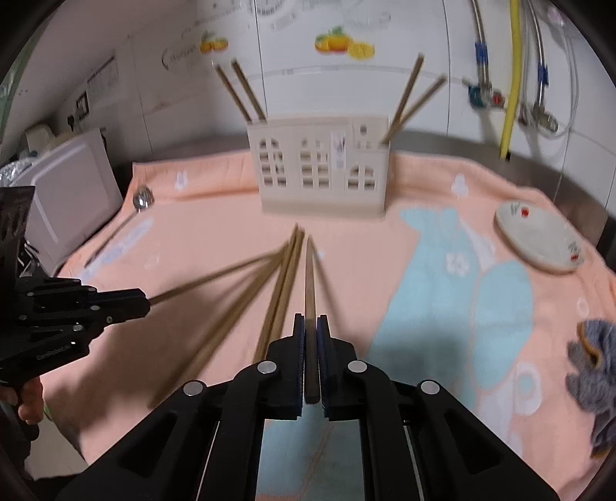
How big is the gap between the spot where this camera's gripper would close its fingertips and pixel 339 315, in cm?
8.4

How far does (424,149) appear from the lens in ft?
1.092

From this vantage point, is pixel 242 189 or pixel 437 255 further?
pixel 242 189

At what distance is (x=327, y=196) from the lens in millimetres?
316

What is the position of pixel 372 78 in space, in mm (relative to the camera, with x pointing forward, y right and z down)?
(294, 107, -302)

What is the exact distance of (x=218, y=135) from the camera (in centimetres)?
41.2

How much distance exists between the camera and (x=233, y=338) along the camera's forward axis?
195 mm

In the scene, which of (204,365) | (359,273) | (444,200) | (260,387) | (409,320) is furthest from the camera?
(444,200)

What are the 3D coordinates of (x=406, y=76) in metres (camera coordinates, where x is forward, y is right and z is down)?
(0.276, 0.163, -0.304)

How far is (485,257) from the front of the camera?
246 millimetres

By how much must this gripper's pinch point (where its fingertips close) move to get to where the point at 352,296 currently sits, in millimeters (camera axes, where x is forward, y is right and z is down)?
(95, 42, -3)

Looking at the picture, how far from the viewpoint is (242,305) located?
222mm

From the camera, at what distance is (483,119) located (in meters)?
0.277

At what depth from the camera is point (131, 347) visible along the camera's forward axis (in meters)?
0.184

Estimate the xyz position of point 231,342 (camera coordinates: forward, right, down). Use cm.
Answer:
(19.1, -6.7, 7.0)

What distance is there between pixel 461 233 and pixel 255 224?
30.0 cm

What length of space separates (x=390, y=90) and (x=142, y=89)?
53.9cm

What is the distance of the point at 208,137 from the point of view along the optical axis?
41.6cm

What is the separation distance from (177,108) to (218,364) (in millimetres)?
507

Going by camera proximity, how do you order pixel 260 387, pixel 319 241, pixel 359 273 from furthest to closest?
pixel 319 241 > pixel 359 273 > pixel 260 387

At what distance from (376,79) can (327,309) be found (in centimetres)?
36.5

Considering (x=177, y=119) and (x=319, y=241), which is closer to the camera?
(x=319, y=241)

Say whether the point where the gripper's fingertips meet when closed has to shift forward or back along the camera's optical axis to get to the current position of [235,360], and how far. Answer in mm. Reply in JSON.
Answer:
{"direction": "forward", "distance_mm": 48}

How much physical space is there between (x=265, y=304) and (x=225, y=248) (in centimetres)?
11.6

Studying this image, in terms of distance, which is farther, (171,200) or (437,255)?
(171,200)

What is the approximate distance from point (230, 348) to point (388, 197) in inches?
12.95

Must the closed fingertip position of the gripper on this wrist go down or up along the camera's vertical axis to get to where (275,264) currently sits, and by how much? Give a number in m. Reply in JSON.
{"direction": "up", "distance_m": 0.034}
